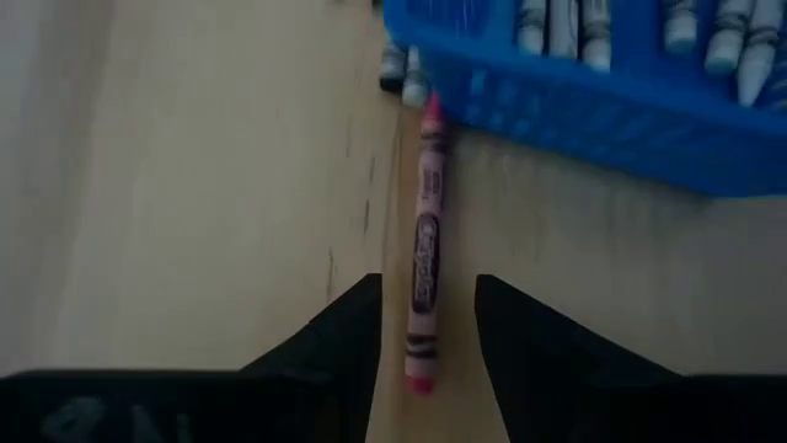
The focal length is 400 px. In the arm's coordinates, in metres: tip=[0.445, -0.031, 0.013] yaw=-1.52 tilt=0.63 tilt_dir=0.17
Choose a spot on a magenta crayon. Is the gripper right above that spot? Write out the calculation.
Magenta crayon: at (423, 234)
Spot straight below the gripper: (433, 296)
Offset right in the picture ≈ -0.002 m
Offset up in the picture ≈ 0.018 m
Picture right, in the arm's axes = (cos(yaw), sin(yaw)) = (cos(-1.52), sin(-1.52)) = (0.051, -0.999)
Picture up, in the arm's axes = (-sin(yaw), cos(yaw)) = (0.999, 0.051)
Move = offset right * picture right + offset up * picture up = -0.002 * (0.051, -0.999) + 0.018 * (0.999, 0.051) = (0.018, 0.003) m
New position = tip + move = (0.445, -0.031) + (0.018, 0.003) = (0.463, -0.028) m
Length of the move = sqrt(0.018^2 + 0.003^2) = 0.018 m
Lined up (within 0.02 m)? 0.018 < 0.02, so yes
